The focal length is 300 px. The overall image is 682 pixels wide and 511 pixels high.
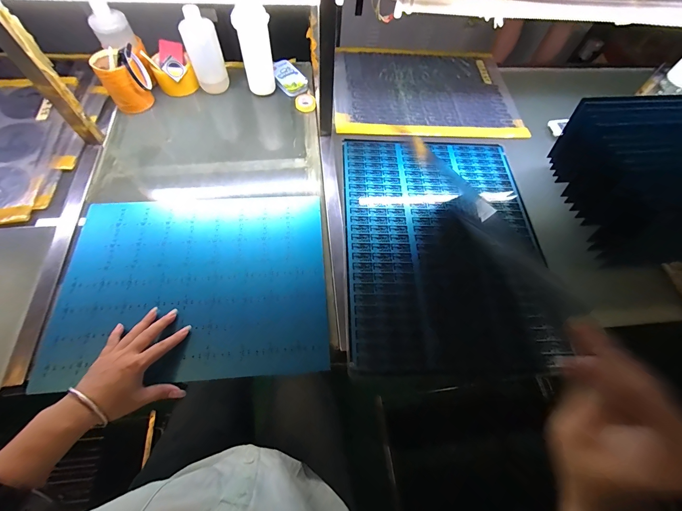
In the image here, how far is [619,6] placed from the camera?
510 mm

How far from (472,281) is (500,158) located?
0.342 m

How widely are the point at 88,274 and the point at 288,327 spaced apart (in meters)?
0.347

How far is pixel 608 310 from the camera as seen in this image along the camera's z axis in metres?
0.562

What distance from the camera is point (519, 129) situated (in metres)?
0.738

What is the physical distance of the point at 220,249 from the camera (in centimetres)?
55.3

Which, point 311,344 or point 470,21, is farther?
point 470,21

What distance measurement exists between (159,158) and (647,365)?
105.0cm

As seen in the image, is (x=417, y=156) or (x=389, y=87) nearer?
(x=417, y=156)

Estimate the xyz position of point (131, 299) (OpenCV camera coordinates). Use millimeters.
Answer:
(-343, 72, 494)

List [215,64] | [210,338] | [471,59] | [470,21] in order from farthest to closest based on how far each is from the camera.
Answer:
[470,21], [471,59], [215,64], [210,338]

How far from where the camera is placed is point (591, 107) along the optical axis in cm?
58.8

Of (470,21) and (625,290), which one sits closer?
(625,290)

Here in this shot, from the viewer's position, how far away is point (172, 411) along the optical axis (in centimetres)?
54.6

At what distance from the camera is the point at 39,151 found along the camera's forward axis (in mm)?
593

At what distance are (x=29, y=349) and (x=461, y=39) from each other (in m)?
1.916

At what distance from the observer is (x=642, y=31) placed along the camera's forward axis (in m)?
1.376

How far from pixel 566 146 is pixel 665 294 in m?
0.341

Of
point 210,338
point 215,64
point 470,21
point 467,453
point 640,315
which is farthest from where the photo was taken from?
point 470,21

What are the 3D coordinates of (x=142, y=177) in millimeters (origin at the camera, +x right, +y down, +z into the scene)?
(-400, -157, 606)

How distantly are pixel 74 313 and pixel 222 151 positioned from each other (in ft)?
1.532

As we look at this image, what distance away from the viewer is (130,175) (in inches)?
23.72

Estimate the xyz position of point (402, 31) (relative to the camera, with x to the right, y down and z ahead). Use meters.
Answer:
(0.311, -1.135, 1.528)
